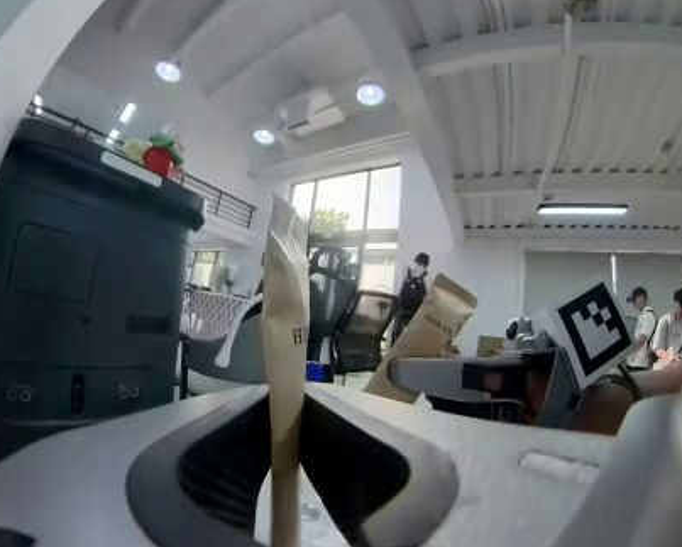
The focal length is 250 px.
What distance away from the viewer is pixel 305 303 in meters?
0.090

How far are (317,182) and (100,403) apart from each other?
6909mm

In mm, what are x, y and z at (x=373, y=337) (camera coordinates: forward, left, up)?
(2013, -257, -502)

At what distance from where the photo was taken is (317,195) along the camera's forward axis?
6.658 metres

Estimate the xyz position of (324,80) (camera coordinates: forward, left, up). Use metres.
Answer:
(4.442, 0.192, 3.952)

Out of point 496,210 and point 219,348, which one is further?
point 496,210

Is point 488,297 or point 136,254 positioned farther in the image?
point 488,297

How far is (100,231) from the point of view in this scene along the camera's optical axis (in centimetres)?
35.1

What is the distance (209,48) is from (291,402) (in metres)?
6.062

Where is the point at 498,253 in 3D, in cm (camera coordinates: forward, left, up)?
(472.8, -304.5, 34.7)

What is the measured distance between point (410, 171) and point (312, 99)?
269.5cm

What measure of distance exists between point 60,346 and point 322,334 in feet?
4.077

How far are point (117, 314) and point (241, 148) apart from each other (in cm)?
702.9

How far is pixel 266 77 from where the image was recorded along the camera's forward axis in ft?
14.119

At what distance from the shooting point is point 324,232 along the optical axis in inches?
256.02

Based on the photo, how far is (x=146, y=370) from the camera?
46.4cm

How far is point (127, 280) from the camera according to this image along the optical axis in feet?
1.358

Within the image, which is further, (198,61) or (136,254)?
(198,61)

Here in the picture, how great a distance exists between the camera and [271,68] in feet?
13.471

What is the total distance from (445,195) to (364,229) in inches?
114.37

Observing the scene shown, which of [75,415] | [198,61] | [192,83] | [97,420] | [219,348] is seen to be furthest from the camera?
[192,83]

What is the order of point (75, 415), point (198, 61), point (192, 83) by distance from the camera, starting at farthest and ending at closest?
point (192, 83) → point (198, 61) → point (75, 415)

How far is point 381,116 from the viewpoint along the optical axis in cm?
508.8
